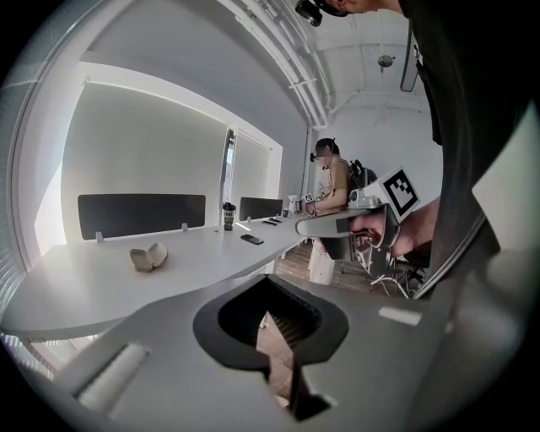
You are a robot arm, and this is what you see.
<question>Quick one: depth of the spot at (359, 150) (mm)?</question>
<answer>2582</answer>
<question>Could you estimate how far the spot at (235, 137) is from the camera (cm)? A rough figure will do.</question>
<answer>130</answer>
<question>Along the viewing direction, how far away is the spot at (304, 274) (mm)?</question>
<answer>1633</answer>
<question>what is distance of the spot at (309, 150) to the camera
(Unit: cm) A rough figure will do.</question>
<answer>284</answer>
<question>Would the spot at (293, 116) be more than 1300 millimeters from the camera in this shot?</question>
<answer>Yes</answer>
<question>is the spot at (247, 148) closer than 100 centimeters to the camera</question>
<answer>No</answer>
